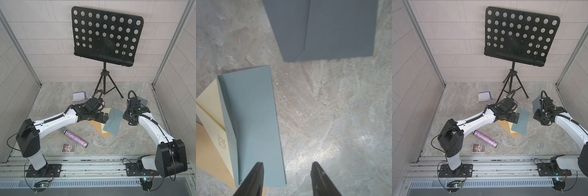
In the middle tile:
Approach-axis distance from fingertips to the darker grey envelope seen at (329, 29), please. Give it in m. Around 0.130 meters
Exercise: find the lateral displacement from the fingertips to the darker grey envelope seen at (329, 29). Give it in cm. 6.3 centimeters right
